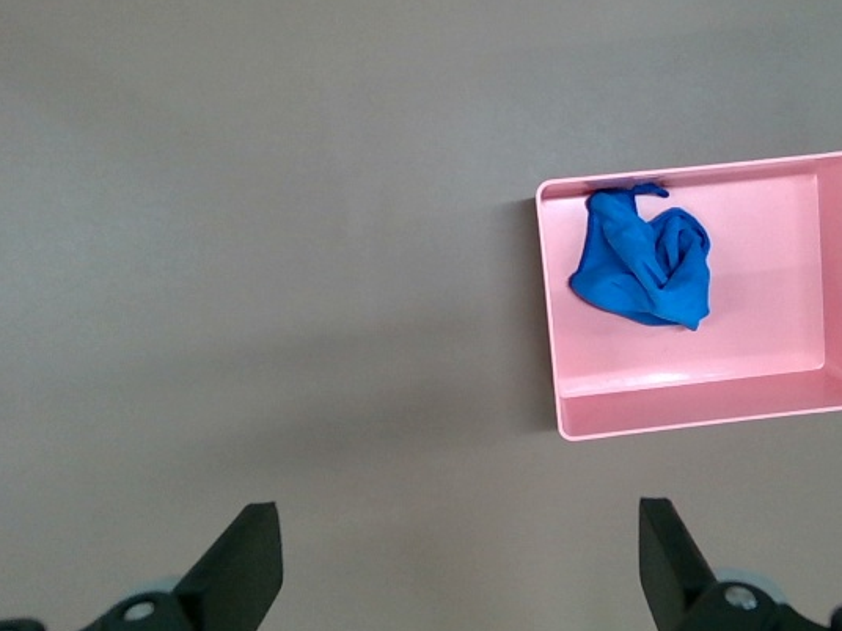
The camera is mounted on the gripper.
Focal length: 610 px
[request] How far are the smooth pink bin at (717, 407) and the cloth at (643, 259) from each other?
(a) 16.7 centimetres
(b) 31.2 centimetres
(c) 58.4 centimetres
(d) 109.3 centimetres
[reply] a
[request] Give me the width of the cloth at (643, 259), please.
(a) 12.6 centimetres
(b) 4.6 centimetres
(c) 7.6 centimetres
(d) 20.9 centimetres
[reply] a
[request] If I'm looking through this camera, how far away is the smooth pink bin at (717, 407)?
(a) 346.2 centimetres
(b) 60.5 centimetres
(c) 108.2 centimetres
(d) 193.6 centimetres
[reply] b
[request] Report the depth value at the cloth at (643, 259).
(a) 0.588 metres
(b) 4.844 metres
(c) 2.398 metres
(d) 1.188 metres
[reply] a
